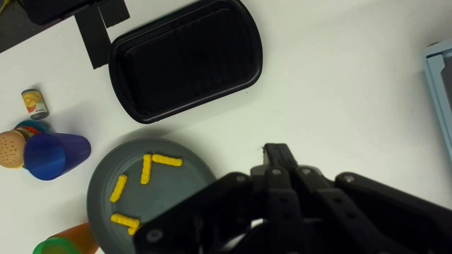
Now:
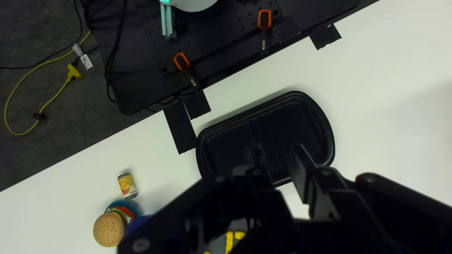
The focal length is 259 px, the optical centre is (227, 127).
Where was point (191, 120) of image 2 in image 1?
[107, 29]
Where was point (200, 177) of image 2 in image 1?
[114, 95]
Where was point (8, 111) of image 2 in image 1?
out of view
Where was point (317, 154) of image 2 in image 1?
[245, 72]
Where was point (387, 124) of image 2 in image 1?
[323, 38]
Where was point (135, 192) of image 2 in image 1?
[44, 110]
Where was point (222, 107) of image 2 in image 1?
[143, 15]
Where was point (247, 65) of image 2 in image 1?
out of view
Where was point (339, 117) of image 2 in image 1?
[273, 29]
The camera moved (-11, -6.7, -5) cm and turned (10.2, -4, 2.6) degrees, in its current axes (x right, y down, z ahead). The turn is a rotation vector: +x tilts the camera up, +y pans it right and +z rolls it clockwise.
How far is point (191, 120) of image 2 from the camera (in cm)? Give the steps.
Match in image 1: (107, 29)
Lens distortion: small
With the camera's turn undone = (107, 29) rotated by (-10.2, 4, -2.6) degrees = (130, 86)
Shift in x = 130 − 191 = -61 px
Pixels from centre = 130 − 227 = -97 px
Depth = (focal length × move right − pixels from centre × move ahead) ÷ shift = (259 × (-11) − (-97) × (-5)) ÷ (-61) = (-2849 − 485) ÷ (-61) = -3334 ÷ (-61) = 54.7 cm
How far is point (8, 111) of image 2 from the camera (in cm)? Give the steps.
Match in image 1: out of view, so can't triangulate
Estimated depth ≈ 180.7 cm
